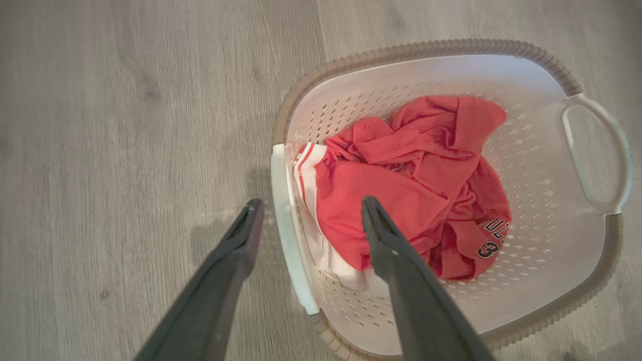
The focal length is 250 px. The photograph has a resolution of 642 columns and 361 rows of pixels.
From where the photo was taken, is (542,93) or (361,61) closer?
(361,61)

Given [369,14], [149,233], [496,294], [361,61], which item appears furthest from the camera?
[369,14]

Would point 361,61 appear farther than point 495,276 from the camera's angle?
No

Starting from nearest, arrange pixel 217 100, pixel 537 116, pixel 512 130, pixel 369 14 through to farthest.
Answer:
1. pixel 537 116
2. pixel 512 130
3. pixel 217 100
4. pixel 369 14

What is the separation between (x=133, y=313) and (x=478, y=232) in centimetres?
42.3

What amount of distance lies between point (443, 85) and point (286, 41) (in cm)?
23.1

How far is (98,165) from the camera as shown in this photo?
303 millimetres

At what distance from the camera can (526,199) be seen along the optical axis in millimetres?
273

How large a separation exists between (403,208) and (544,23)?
0.515 metres

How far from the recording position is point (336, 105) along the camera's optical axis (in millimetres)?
237

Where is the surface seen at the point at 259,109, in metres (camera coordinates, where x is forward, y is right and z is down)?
(0.340, -0.084, -0.089)

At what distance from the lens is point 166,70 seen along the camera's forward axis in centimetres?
33.2

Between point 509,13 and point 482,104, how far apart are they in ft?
1.082

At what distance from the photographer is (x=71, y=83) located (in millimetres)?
314

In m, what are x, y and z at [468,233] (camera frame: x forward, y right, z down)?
(0.286, 0.175, 0.071)

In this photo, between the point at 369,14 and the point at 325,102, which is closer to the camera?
the point at 325,102

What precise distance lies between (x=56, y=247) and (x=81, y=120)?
0.163 m

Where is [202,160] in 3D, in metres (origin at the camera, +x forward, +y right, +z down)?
(0.321, -0.154, -0.017)

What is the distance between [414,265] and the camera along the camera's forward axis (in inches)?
2.55

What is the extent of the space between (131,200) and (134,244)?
0.055m

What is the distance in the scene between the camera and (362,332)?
19.8 cm

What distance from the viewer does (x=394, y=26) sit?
39.0 cm

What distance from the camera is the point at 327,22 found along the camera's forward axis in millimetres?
373
